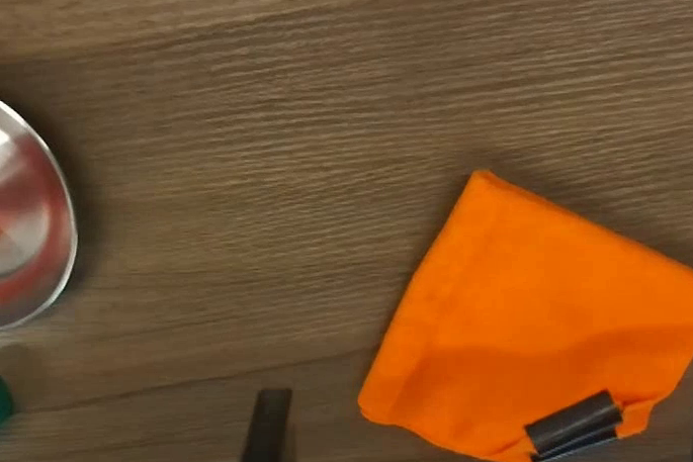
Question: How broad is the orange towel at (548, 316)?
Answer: 5.6 inches

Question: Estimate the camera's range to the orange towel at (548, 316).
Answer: 15.2 inches

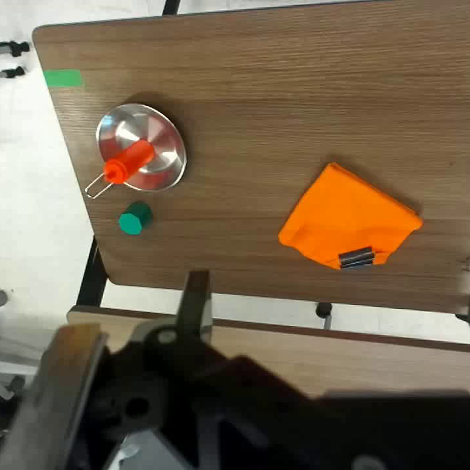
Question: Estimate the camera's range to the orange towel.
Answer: 26.6 inches

